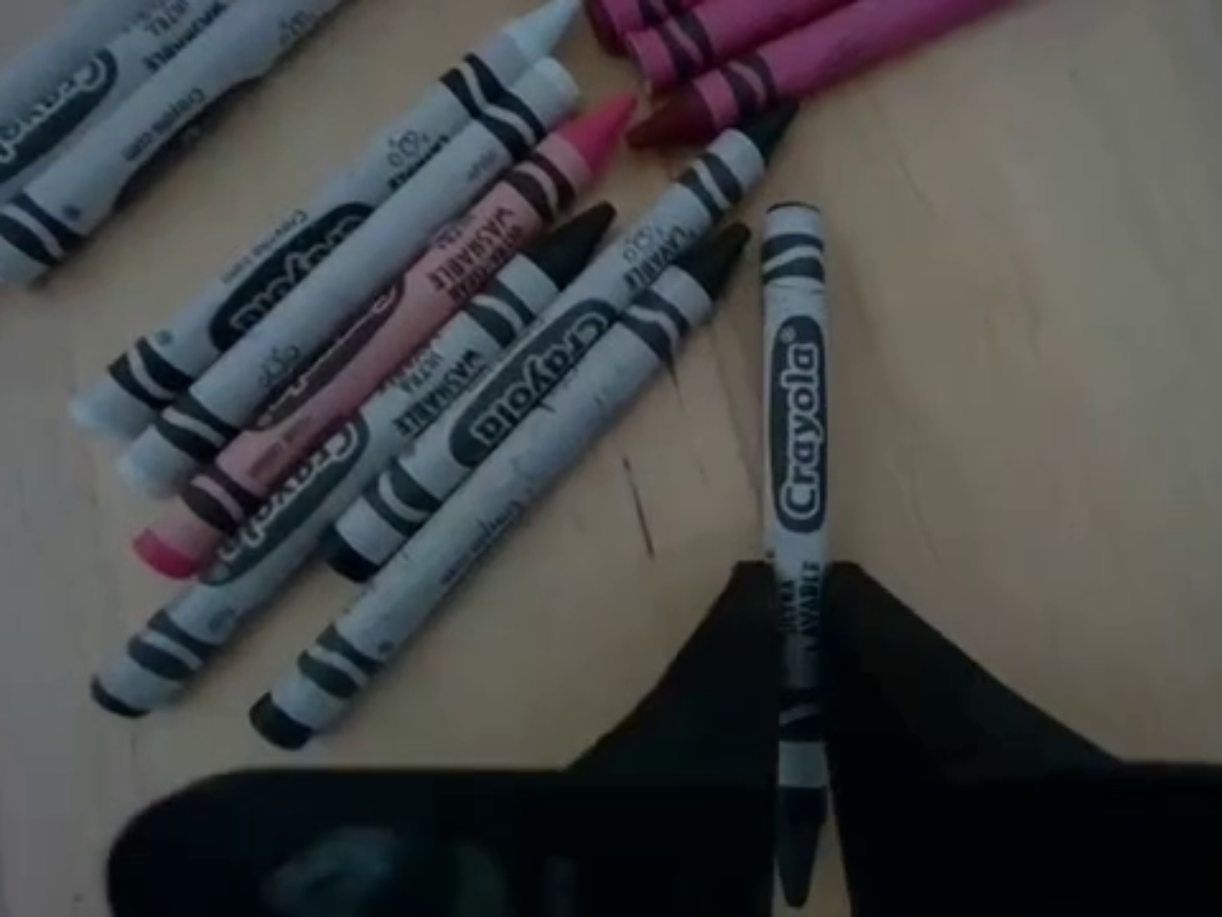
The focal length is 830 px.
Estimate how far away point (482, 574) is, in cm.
11.2
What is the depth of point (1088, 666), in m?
0.112
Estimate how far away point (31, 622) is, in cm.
11.0
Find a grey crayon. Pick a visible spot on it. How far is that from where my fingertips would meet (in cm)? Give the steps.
Where the fingertips would meet: at (799, 610), depth ≈ 11.0 cm
Grey crayon: at (365, 638), depth ≈ 10.5 cm
Forward = object depth − fingertip depth = 10.5 − 11.0 = -0.5 cm
Right of the fingertips ≈ -5.6 cm
Down from the fingertips ≈ 0.3 cm
Distance = √(forward² + right² + down²) = √((-0.5)² + (-5.6)² + 0.3²) = 5.6 cm
